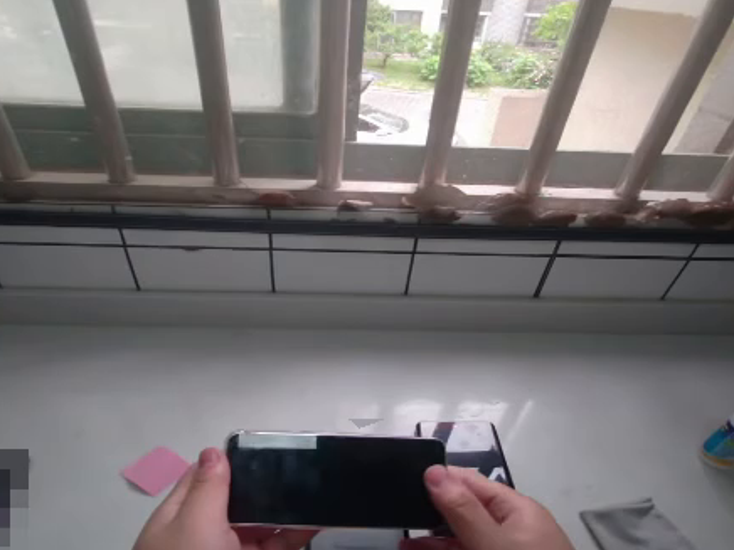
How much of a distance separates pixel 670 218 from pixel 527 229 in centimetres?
14.5

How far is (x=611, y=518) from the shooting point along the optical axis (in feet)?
1.414

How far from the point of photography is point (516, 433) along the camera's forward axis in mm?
508

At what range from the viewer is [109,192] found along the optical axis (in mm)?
521

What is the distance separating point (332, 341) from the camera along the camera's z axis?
23.89 inches

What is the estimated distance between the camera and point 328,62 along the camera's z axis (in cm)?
44.1

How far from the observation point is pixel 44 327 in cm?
60.4

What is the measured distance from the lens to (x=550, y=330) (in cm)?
62.4

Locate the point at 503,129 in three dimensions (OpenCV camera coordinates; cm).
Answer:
(143.7, -204.3, 568.2)

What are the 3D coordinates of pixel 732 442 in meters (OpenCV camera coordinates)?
(0.310, 0.189, 0.466)

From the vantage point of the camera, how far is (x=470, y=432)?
0.497 m

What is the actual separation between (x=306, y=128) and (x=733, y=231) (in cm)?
46.3

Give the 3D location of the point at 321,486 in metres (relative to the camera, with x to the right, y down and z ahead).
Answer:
(-0.052, 0.322, 0.619)

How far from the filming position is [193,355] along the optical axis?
1.988 ft
